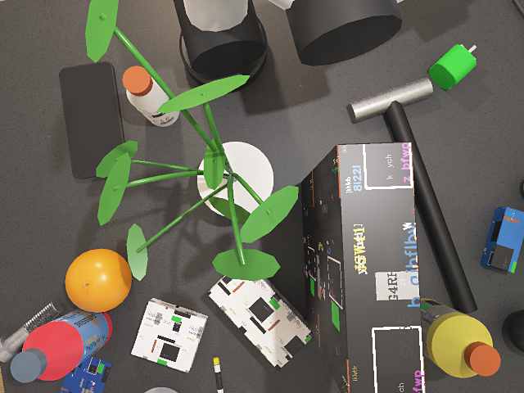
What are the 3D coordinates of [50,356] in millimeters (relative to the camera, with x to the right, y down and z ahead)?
(-217, 164, 455)

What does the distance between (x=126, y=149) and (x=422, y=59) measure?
1.387ft

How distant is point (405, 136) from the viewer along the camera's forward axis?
0.587 m

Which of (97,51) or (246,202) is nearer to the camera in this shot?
(97,51)

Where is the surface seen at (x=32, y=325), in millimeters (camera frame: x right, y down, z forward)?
(-297, 167, 573)

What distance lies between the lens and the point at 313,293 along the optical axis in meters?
0.507

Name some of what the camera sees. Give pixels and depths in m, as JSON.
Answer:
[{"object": "phone", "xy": [91, 115], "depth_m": 0.606}, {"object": "box", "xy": [263, 317], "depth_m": 0.536}]

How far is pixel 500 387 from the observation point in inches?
23.32

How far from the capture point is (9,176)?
0.609 metres

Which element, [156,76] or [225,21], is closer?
[156,76]

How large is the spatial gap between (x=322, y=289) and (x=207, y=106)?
0.738 feet

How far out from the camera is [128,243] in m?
0.472

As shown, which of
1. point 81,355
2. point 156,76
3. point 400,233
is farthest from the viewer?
point 81,355

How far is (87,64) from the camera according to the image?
0.611 metres

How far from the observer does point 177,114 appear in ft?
1.982

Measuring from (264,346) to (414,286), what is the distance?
0.272 metres

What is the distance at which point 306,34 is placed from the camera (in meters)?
0.352

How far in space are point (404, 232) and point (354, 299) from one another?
2.31 inches
